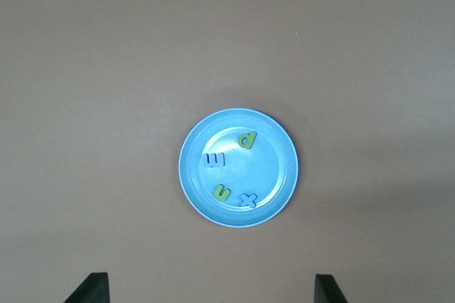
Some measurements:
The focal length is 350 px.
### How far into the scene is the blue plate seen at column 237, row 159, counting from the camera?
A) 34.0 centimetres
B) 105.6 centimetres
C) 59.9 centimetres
C)

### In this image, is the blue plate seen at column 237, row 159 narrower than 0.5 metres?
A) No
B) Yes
B)

